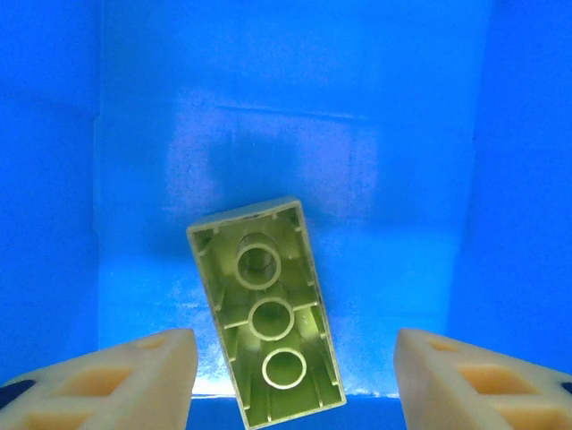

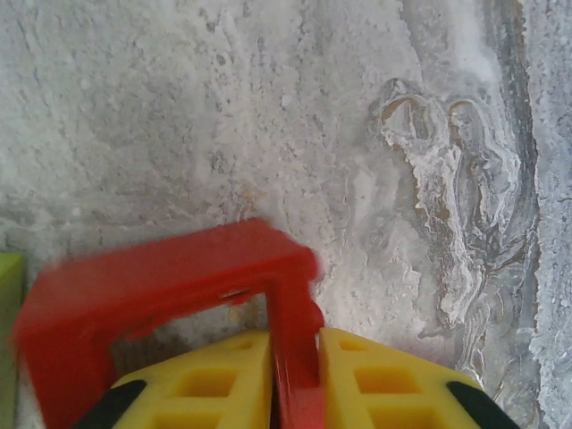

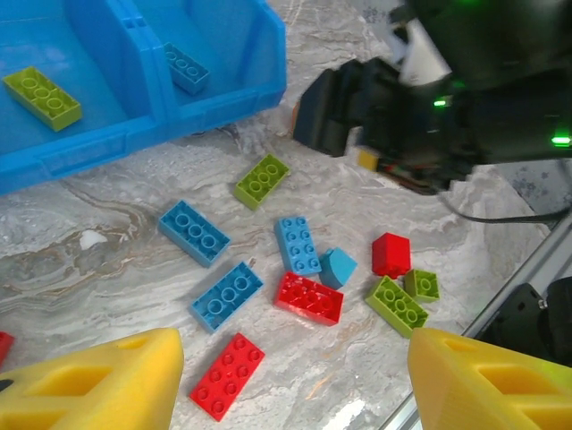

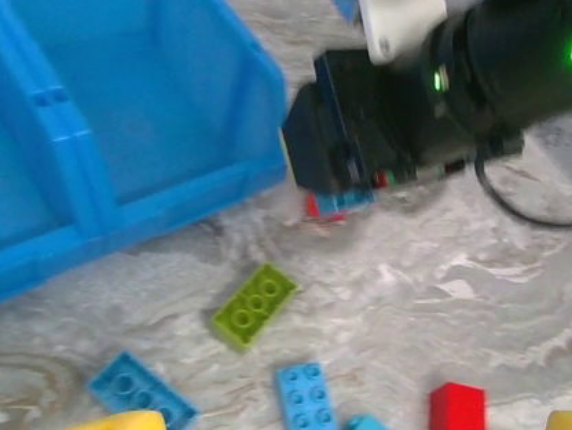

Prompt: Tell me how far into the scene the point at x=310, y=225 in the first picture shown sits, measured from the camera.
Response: Around 12cm

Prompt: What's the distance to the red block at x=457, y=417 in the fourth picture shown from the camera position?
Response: Around 37cm

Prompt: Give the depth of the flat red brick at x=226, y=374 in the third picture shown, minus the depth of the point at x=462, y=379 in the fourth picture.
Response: -13cm

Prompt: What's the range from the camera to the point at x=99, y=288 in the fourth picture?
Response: Around 40cm

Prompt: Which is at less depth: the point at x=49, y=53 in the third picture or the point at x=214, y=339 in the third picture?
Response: The point at x=214, y=339 in the third picture

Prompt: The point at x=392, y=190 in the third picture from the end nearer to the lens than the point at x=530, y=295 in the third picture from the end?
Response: Yes

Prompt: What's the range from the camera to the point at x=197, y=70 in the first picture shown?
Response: Around 11cm

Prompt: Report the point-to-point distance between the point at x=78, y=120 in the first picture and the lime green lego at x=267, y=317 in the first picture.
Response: Around 8cm

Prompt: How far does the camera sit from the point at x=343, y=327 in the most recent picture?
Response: Around 42cm

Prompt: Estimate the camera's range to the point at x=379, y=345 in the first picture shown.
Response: Around 13cm

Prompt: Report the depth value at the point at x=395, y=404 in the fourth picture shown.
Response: Around 39cm

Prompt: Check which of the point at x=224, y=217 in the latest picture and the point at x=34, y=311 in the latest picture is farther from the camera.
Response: The point at x=224, y=217 in the latest picture

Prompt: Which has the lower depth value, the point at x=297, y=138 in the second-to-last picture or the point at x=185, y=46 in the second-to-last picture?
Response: The point at x=297, y=138 in the second-to-last picture

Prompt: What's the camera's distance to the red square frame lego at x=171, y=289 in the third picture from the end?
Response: Around 7cm

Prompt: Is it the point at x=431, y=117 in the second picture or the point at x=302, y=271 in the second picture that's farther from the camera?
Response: The point at x=431, y=117 in the second picture

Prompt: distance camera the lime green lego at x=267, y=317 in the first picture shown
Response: Around 10cm

